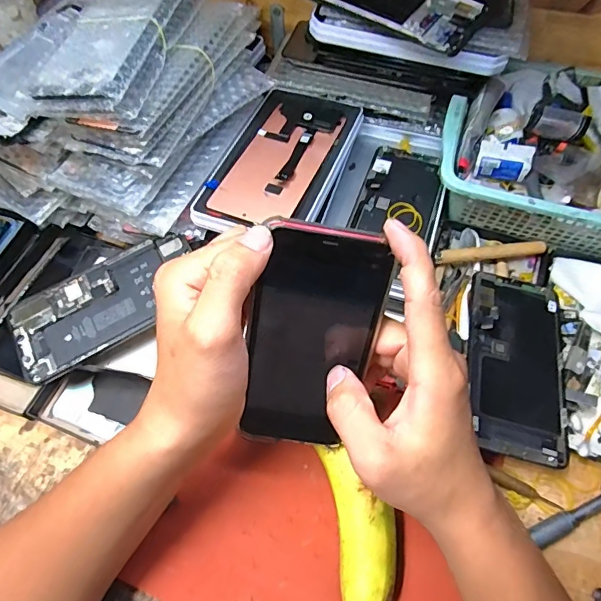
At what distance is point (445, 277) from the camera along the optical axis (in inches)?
16.05

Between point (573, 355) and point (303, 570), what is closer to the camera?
point (303, 570)

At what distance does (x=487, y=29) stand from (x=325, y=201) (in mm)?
194

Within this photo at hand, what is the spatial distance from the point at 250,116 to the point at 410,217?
182 millimetres

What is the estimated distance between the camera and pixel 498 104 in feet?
1.457

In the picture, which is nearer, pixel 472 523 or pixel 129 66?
pixel 472 523

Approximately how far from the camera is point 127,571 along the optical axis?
12.00 inches

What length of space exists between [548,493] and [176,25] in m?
0.458

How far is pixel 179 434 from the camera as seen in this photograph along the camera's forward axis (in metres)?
0.232

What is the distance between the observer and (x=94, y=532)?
244 millimetres

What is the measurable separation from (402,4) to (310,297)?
0.288m

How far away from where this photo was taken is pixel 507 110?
17.20 inches

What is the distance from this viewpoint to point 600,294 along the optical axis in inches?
15.12

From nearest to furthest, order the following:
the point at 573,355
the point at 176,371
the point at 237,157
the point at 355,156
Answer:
the point at 176,371 < the point at 573,355 < the point at 237,157 < the point at 355,156

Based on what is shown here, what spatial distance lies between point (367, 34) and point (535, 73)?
0.185 metres

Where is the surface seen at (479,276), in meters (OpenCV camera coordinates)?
(0.155, -0.021, 0.386)

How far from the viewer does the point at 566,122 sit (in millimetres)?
406

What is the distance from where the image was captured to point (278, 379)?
0.933ft

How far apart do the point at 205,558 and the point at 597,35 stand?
0.547 m

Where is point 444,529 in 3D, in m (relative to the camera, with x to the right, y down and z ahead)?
(0.077, 0.123, 0.240)

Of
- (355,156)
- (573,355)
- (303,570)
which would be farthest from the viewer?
(355,156)

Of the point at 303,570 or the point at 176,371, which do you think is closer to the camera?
the point at 176,371

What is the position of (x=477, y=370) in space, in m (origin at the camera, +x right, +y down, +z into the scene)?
(0.135, 0.053, 0.341)
